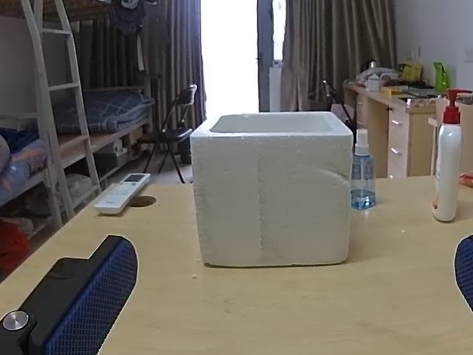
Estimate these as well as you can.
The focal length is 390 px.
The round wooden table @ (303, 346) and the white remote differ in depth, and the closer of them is the round wooden table.
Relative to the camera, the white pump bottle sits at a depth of 529 mm.
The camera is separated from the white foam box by 413 mm.
